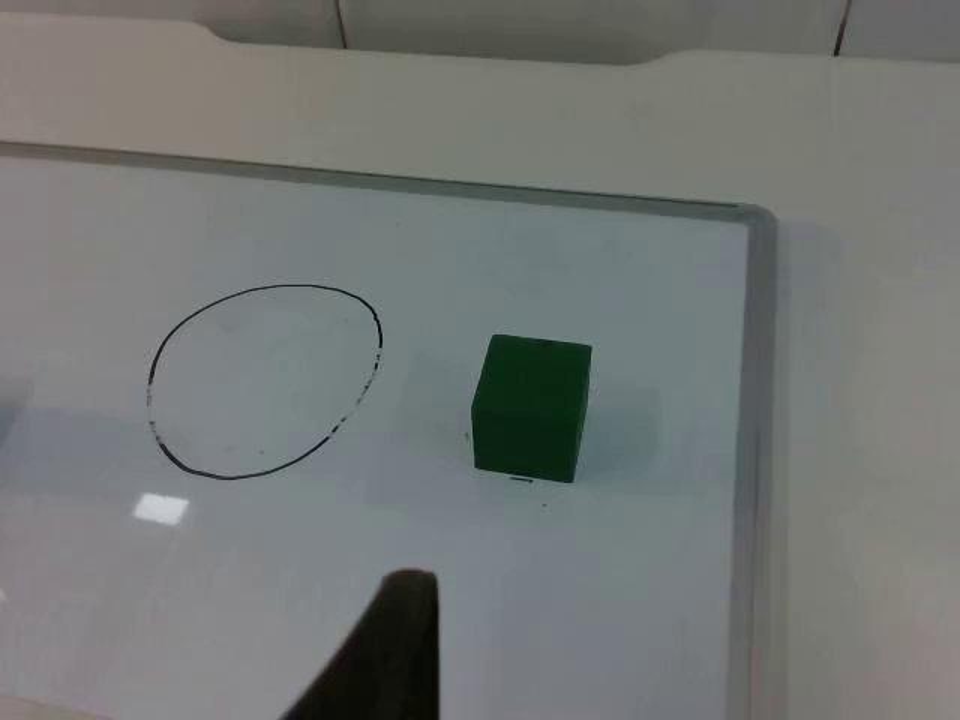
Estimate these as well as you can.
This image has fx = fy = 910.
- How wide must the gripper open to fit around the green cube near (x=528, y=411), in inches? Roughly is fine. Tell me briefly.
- To grasp the green cube near (x=528, y=411), the gripper must open about 2 inches.
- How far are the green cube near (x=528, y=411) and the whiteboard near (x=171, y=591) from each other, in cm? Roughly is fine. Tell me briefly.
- The distance separating the green cube near (x=528, y=411) and the whiteboard near (x=171, y=591) is roughly 18 centimeters.
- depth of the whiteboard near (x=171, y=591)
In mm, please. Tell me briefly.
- The distance from the camera to the whiteboard near (x=171, y=591) is 417 millimeters.
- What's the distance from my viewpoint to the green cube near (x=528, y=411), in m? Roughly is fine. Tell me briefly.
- The green cube near (x=528, y=411) is at a depth of 0.41 meters.
